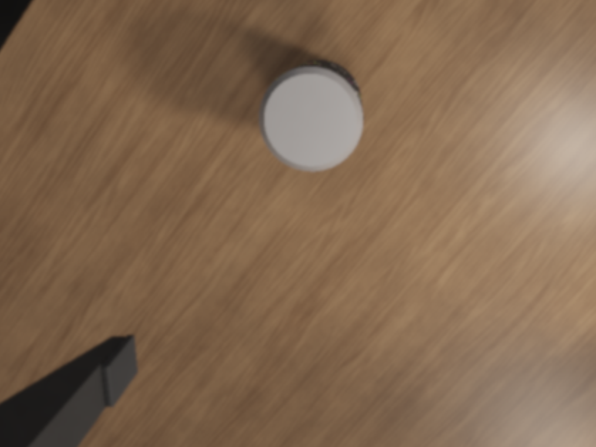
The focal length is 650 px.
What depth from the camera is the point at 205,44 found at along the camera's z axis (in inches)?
20.41

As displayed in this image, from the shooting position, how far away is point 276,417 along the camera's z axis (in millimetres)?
608

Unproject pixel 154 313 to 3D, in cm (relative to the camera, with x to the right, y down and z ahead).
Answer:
(-12.5, 7.9, 58.8)

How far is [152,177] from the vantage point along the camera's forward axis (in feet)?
1.81

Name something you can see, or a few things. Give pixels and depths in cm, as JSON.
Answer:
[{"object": "can", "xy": [312, 116], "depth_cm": 40.5}]

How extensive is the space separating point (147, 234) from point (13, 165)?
121 mm

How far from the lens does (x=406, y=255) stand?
0.55 m

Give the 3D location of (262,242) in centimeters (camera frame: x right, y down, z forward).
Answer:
(-3.0, 1.6, 56.1)

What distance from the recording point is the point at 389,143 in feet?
1.73

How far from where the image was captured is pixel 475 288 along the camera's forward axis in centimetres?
55.6

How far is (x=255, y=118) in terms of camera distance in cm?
53.1

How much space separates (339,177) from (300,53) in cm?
10.5

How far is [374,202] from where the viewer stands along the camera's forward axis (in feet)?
1.78
